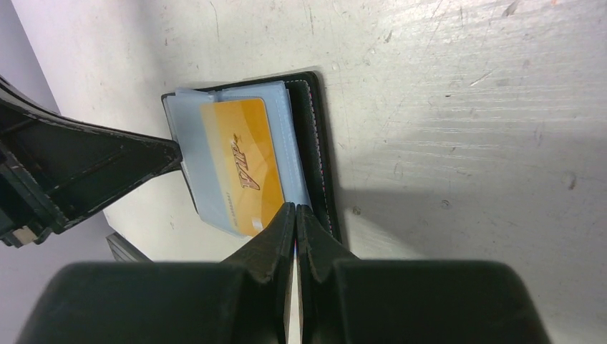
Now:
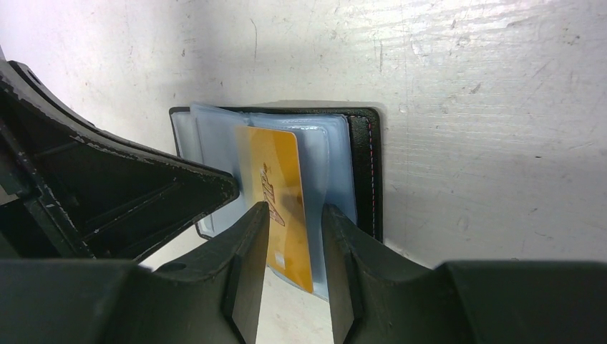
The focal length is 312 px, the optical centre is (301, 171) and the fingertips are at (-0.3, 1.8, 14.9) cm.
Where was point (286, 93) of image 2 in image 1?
[246, 67]
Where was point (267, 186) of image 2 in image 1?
[239, 156]
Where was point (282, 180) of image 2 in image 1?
[255, 148]
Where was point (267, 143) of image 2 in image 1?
[236, 115]
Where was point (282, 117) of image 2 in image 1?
[239, 90]
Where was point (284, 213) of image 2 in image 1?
[258, 180]
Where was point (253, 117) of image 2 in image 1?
[218, 94]
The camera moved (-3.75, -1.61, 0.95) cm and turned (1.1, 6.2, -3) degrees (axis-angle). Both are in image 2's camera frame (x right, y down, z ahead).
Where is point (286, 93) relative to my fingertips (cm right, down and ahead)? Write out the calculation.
In image 1: (246, 67)
Lens distortion: small
Without the rotation = (246, 67) rotated by (-1.1, -6.2, 3) degrees = (216, 67)
Parallax in x = 216 - 286 = -70 px
Pixels from centre = 216 - 301 = -85 px
Depth = (focal length * move right - pixels from centre * move ahead) / parallax = (312 * (-3.75) - (-85) * 0.95) / (-70) = (-1170 - (-80.75)) / (-70) = -1089.25 / (-70) = 15.6 cm
Right of the camera = (x - centre x) * depth / focal length = (286 - 301) * 15.6 / 312 = -0.8 cm
Down from the camera = (y - centre y) * depth / focal length = (93 - 171) * 15.6 / 312 = -3.9 cm
From the fingertips = (right, down, depth) - fingertips = (-0.8, -3.9, 15.6) - (-0.3, 1.8, 14.9) = (-0.5, -5.7, 0.7) cm
Would the fingertips close on that exact spot? no
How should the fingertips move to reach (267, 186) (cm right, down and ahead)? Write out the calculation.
In image 1: (239, 156)
Lens distortion: small
Without the rotation = (239, 156) rotated by (-1.1, -6.2, 3) degrees = (204, 157)
Parallax in x = 204 - 267 = -63 px
Pixels from centre = 204 - 301 = -97 px
Depth = (focal length * move right - pixels from centre * move ahead) / parallax = (312 * (-3.75) - (-97) * 0.95) / (-63) = (-1170 - (-92.15)) / (-63) = -1077.85 / (-63) = 17.1 cm
Right of the camera = (x - centre x) * depth / focal length = (267 - 301) * 17.1 / 312 = -1.9 cm
Down from the camera = (y - centre y) * depth / focal length = (186 - 171) * 17.1 / 312 = 0.8 cm
From the fingertips = (right, down, depth) - fingertips = (-1.9, 0.8, 17.1) - (-0.3, 1.8, 14.9) = (-1.6, -1.0, 2.2) cm
Would the fingertips close on that exact spot? no
